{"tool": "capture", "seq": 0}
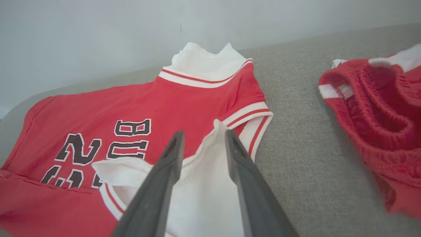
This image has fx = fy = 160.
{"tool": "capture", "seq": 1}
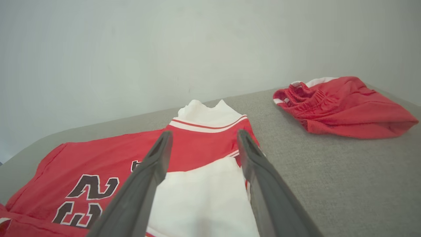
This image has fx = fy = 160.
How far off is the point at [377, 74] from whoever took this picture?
around 53.6 cm
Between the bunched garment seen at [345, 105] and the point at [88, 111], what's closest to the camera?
the bunched garment seen at [345, 105]
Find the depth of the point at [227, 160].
around 20.8 cm
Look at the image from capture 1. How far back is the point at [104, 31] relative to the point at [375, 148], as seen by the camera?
around 31.7 cm
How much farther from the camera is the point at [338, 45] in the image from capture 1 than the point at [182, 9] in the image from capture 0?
14.7 cm
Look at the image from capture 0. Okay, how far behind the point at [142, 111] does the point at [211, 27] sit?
around 14.3 cm
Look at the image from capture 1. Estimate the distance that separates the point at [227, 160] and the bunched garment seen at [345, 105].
around 19.4 cm
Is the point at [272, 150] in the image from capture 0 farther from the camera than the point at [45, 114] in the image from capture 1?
no
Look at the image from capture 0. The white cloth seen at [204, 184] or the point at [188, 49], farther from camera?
the point at [188, 49]
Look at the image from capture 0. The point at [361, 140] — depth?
around 10.9 cm
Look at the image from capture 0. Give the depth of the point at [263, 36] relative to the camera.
around 37.9 cm
